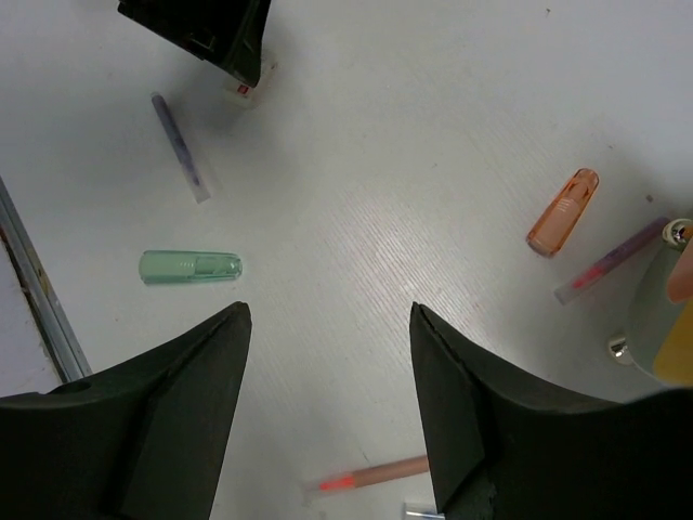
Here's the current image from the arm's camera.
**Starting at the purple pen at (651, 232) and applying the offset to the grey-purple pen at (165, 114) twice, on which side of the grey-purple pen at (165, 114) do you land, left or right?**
Left.

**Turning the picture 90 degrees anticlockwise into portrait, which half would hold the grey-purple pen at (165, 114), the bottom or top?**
Bottom.

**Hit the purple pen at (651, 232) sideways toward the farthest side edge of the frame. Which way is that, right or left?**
Left.

